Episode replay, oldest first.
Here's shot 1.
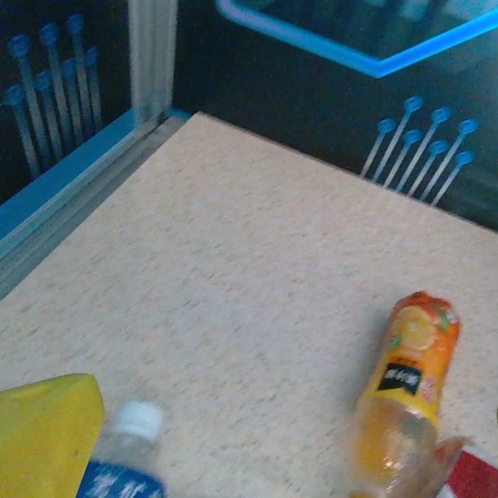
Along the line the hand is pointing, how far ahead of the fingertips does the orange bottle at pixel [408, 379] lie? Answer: ~6.5 inches
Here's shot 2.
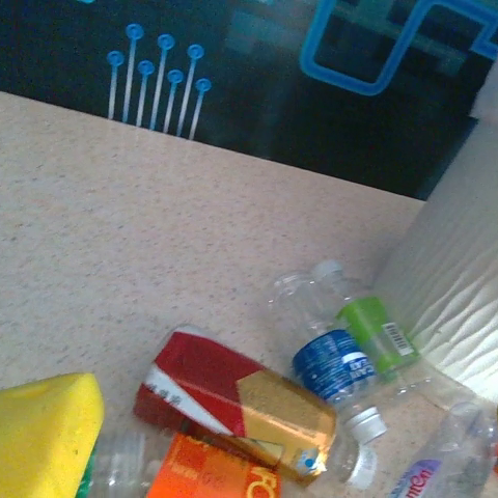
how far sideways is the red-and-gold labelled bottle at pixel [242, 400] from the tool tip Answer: 1.5 inches left
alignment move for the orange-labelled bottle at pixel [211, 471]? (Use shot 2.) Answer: 2.1 inches left, 6.3 inches down
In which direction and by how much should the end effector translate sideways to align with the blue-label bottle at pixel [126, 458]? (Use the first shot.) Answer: 3.9 inches left
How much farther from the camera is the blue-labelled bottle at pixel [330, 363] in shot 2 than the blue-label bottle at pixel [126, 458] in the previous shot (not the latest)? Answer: 4.1 inches
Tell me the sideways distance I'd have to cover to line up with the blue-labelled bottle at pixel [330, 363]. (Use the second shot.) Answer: 1.0 inches right
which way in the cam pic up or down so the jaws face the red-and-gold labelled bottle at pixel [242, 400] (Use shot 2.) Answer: down
